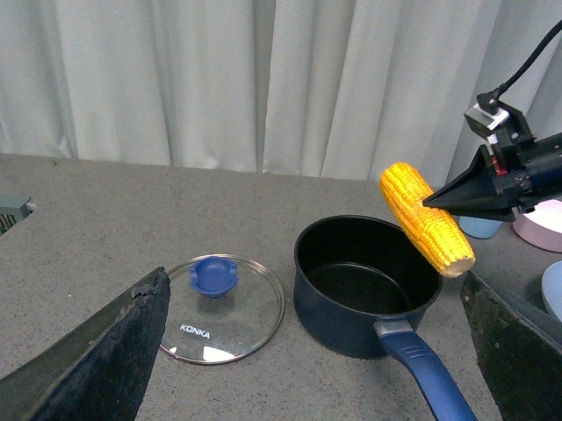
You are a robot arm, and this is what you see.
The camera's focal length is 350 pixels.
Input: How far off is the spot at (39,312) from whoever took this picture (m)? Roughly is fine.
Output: about 0.41 meters
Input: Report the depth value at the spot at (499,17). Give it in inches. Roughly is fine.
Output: about 23 inches
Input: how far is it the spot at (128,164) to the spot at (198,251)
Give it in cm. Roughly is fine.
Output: about 34 centimeters
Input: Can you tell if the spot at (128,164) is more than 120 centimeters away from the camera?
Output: no
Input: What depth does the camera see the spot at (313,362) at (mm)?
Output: about 380 millimeters
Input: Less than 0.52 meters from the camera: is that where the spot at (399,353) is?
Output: yes
